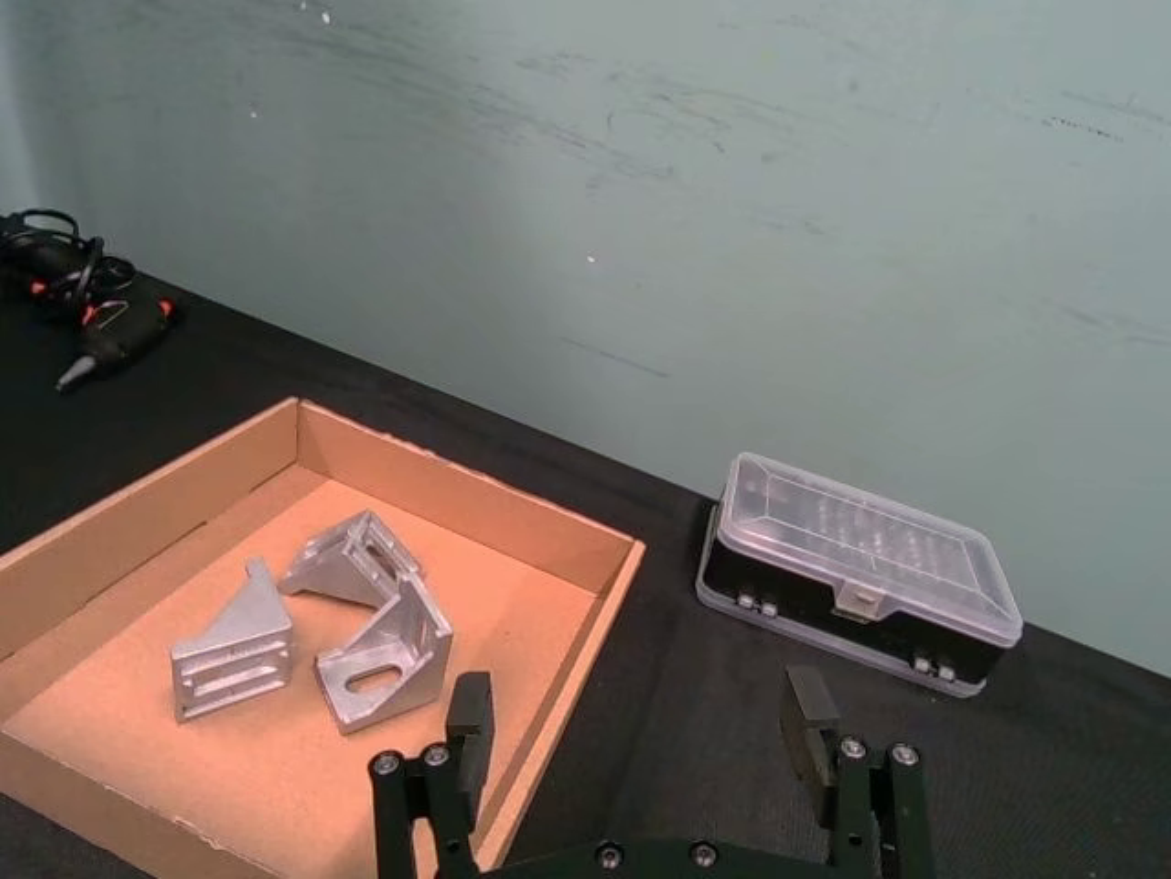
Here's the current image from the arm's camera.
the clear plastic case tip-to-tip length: 159 mm
